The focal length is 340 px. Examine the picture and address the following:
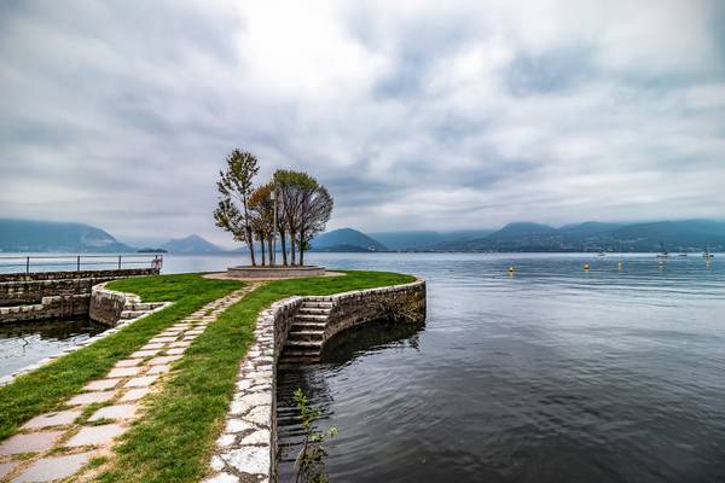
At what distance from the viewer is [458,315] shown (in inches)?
842

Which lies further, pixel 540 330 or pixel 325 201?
pixel 325 201

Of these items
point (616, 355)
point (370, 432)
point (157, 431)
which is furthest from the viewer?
point (616, 355)

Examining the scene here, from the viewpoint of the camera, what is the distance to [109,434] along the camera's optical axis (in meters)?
4.06

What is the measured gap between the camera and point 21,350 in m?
13.1

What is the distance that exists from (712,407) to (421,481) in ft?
26.7

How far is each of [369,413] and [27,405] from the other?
620cm

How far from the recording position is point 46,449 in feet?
12.3

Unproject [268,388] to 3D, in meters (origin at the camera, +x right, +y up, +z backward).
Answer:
(-1.53, -2.41, -5.64)

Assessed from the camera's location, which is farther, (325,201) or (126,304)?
(325,201)

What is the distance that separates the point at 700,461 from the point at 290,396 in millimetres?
8513

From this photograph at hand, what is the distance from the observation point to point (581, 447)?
6.81 meters

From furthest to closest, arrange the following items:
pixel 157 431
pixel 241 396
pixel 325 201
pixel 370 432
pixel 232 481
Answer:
pixel 325 201 → pixel 370 432 → pixel 241 396 → pixel 157 431 → pixel 232 481

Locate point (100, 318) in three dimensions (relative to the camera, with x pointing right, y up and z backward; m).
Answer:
(-14.09, -4.13, -18.56)

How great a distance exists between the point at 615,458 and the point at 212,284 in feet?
63.9

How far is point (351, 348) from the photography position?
1412 cm

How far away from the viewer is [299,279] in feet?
77.7

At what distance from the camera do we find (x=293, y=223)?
118ft

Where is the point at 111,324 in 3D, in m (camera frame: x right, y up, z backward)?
(-12.63, -4.17, -17.36)

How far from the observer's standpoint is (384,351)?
45.3 feet

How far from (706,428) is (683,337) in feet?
34.1

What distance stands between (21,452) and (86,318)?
20789 millimetres

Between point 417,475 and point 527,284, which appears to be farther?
point 527,284
